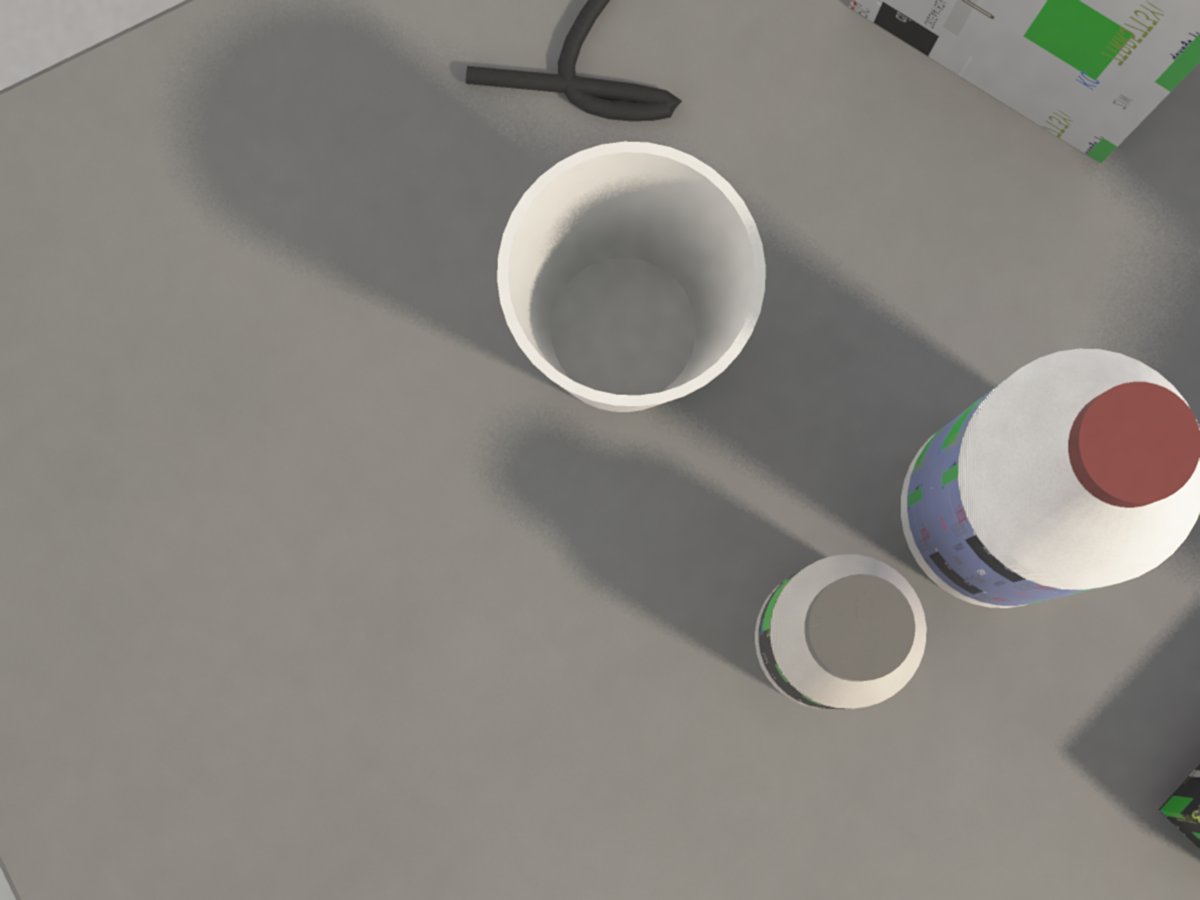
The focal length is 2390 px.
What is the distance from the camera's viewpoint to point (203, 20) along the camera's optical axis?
0.787m

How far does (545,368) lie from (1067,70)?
0.625ft

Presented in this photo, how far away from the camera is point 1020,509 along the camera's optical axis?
625mm

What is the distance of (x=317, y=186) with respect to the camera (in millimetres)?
782

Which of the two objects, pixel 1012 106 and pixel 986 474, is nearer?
pixel 986 474

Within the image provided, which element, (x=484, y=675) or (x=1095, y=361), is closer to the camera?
(x=1095, y=361)

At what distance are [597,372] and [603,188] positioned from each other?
0.084 metres

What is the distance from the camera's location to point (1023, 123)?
0.787m

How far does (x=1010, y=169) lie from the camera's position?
2.578 feet

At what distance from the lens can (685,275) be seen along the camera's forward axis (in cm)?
76.4

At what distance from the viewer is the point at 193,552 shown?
768 millimetres

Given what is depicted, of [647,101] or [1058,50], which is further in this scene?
[647,101]

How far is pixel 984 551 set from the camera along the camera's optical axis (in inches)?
26.10

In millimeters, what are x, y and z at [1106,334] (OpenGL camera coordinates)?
(165, 38, -780)

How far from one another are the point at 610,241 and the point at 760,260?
9.3 cm

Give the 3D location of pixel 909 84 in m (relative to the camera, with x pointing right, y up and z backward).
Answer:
(0.102, 0.120, -0.788)

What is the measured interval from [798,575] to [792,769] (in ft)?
0.294
